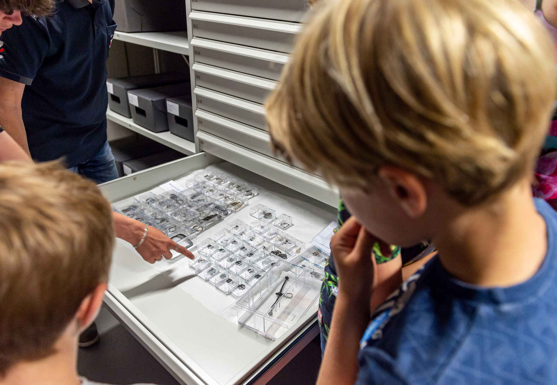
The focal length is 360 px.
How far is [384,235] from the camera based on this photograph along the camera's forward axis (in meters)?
0.34

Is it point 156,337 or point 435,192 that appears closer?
point 435,192

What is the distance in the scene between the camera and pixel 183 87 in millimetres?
1754

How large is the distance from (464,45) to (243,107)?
100 cm

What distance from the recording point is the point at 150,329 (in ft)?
2.48

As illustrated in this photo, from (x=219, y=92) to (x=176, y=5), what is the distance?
2.47 feet

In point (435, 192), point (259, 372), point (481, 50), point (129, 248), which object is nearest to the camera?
point (481, 50)

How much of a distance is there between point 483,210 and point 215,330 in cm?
68

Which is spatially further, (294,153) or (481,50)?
(294,153)

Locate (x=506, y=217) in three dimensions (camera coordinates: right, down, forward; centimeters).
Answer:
(20, 2, 32)

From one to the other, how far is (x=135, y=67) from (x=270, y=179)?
4.03 ft

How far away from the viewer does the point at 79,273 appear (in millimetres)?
447

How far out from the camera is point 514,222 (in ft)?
1.06

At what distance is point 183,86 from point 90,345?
4.00ft

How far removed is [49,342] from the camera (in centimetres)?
46

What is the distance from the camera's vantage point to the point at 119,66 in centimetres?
199

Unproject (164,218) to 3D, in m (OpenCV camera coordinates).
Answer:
(-0.38, 0.09, 1.20)

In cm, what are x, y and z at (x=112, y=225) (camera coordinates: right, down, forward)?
(-24, 5, 52)

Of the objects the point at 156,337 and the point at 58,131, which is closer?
the point at 156,337

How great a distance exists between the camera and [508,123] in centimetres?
25

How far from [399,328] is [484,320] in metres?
0.07

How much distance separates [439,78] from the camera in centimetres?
24

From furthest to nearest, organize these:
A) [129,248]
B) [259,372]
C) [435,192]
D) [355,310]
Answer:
1. [129,248]
2. [259,372]
3. [355,310]
4. [435,192]
